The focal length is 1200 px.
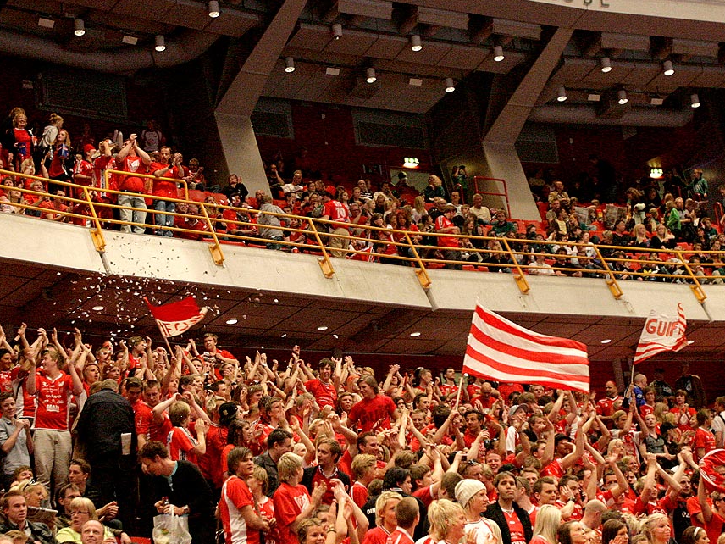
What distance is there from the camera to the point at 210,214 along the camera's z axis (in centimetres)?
1918

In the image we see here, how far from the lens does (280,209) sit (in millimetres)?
20099

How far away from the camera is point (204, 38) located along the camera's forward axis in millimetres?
22717

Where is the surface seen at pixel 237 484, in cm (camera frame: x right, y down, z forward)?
(-87, 148, 837)

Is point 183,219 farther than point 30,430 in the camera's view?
Yes

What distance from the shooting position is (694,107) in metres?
27.8

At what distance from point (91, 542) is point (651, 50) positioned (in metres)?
20.3

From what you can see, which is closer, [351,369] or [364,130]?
[351,369]

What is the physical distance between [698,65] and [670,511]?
16.3 meters

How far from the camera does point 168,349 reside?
16.3m

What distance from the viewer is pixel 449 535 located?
309 inches

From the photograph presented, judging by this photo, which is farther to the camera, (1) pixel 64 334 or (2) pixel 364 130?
(2) pixel 364 130

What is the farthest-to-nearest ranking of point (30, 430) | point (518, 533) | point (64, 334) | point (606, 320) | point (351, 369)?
point (606, 320) > point (64, 334) > point (351, 369) > point (30, 430) > point (518, 533)

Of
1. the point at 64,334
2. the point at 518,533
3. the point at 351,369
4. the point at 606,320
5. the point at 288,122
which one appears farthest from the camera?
the point at 288,122

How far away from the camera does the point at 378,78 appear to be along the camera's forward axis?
25.5 meters

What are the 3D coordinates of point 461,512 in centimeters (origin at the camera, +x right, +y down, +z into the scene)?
(66, 160, 794)

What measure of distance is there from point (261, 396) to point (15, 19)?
41.6ft

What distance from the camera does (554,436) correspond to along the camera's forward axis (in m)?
12.5

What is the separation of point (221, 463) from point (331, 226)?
9.96 meters

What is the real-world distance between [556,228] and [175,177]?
24.2 feet

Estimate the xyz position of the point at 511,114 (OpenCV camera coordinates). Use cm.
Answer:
(321, -337, 2565)

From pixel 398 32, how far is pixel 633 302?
6942 mm

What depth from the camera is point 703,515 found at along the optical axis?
10316mm
